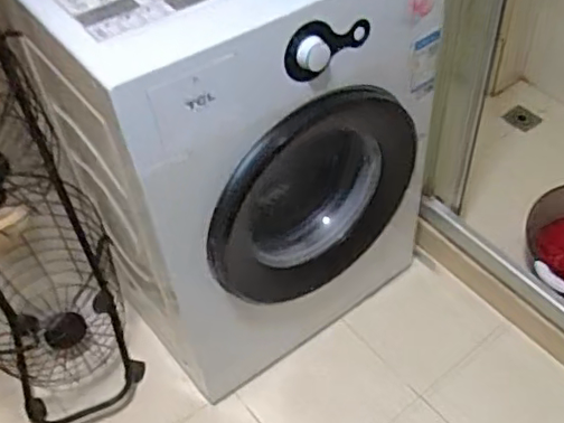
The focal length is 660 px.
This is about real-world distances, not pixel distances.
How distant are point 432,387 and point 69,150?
907 mm

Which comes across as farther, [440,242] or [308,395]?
[440,242]

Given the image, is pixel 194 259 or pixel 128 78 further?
pixel 194 259

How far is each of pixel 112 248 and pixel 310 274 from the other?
1.434 feet

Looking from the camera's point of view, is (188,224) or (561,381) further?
(561,381)

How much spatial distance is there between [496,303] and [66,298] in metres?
1.012

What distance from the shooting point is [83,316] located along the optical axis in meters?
1.584

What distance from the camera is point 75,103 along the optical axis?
1120mm

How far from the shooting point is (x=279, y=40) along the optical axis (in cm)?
92.3

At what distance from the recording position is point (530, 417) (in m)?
1.362

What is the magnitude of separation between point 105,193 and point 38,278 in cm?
44.7

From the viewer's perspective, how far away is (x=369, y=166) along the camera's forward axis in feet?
4.076

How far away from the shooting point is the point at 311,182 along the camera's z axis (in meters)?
1.166

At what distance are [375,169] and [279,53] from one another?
1.287 feet

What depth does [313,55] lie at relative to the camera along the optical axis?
38.45 inches

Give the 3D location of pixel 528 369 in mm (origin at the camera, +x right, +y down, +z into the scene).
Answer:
(558, 358, 1435)

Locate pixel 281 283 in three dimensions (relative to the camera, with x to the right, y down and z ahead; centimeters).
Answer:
(0.0, 14.0, 127.9)

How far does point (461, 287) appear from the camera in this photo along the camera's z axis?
157.3 centimetres

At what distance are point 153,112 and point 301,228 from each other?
0.460m

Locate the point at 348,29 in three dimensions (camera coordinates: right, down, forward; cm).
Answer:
(10.1, -27.5, 99.0)

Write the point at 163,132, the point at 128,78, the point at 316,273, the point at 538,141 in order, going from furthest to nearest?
the point at 538,141 > the point at 316,273 > the point at 163,132 > the point at 128,78

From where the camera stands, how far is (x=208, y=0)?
0.950 metres

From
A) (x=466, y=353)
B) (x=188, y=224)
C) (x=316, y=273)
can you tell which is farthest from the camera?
(x=466, y=353)
